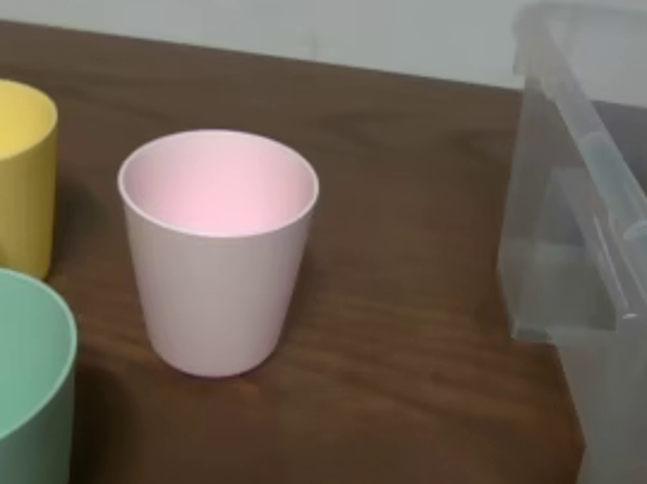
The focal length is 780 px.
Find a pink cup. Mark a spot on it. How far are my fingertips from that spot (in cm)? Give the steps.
Where the fingertips would meet: pixel (314, 466), depth ≈ 9.5 cm
Pink cup: pixel (216, 188), depth ≈ 34.2 cm
Ahead = object depth − fingertip depth = 34.2 − 9.5 = 24.7 cm
Right of the fingertips ≈ -4.5 cm
Down from the fingertips ≈ -3.5 cm
Straight-line distance = √(ahead² + right² + down²) = √(24.7² + (-4.5)² + (-3.5)²) = 25.3 cm
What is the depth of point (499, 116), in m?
0.570
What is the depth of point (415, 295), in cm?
39.0
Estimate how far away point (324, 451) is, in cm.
30.4
